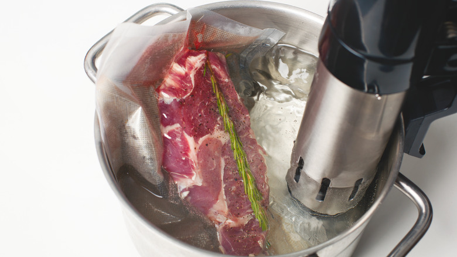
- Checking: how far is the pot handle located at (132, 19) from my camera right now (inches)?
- 21.9 in
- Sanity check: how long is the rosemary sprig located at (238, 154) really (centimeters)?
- 14.9 cm
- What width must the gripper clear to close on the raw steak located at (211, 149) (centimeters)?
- 7.6 cm
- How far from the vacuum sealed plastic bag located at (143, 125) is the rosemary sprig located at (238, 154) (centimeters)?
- 8.0 cm
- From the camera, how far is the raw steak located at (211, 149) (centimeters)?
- 55.6 cm
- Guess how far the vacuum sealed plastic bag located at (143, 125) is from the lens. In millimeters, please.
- 543 mm
